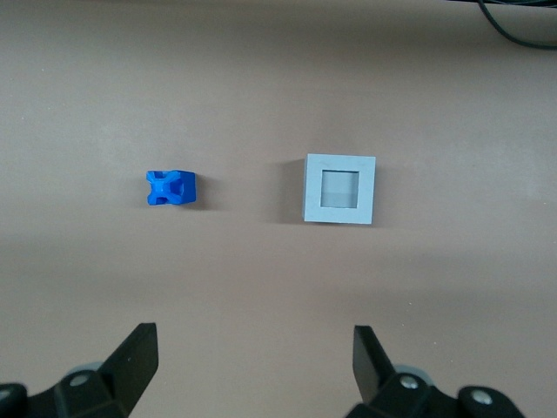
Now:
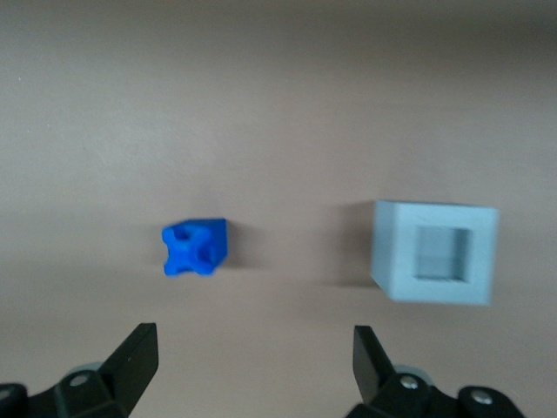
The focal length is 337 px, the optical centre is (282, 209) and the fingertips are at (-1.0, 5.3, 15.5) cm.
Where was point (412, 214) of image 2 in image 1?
[317, 161]
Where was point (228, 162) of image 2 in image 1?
[196, 131]
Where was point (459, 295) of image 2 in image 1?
[350, 217]
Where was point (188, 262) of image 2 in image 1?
[164, 193]
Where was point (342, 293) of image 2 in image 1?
[281, 229]
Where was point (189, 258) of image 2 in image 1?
[164, 190]
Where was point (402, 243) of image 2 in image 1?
[311, 181]
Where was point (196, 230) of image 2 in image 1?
[171, 173]
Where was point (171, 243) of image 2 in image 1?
[152, 181]
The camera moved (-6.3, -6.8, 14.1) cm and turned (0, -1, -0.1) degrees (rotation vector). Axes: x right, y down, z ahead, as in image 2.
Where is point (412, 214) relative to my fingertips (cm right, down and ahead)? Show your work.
Same point in image 1: (317, 161)
Lens distortion: small
Without the rotation = (317, 161) rotated by (0, 1, 0.1) degrees = (323, 161)
Shift in x = 323 - 412 = -89 px
Pixels from centre = 323 - 282 = 41 px
Depth = (focal length * move right - pixels from centre * move ahead) / shift = (337 * (-6.3) - 41 * 14.1) / (-89) = (-2123.1 - 578.1) / (-89) = -2701.2 / (-89) = 30.4 cm
Right of the camera = (x - centre x) * depth / focal length = (412 - 282) * 30.4 / 337 = 11.7 cm
Down from the camera = (y - centre y) * depth / focal length = (214 - 209) * 30.4 / 337 = 0.5 cm
Offset = (right, down, depth) - fingertips = (11.7, 0.5, 30.4) - (-1.0, 5.3, 15.5) = (12.7, -4.8, 14.9) cm
If I closed now, would that point be between the fingertips? no
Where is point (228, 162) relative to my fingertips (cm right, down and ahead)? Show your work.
Same point in image 1: (196, 131)
Lens distortion: small
Without the rotation = (196, 131) rotated by (0, 1, 0.1) degrees = (202, 131)
Shift in y = 131 - 162 = -31 px
Pixels from centre = 131 - 209 = -78 px
Depth = (focal length * move down - pixels from centre * move ahead) / shift = (337 * (-6.8) - (-78) * 14.1) / (-31) = (-2291.6 - (-1099.8)) / (-31) = -1191.8 / (-31) = 38.4 cm
Right of the camera = (x - centre x) * depth / focal length = (228 - 282) * 38.4 / 337 = -6.2 cm
Down from the camera = (y - centre y) * depth / focal length = (162 - 209) * 38.4 / 337 = -5.4 cm
Offset = (right, down, depth) - fingertips = (-6.2, -5.4, 38.4) - (-1.0, 5.3, 15.5) = (-5.2, -10.7, 22.9) cm
If I closed now, would that point be between the fingertips? no
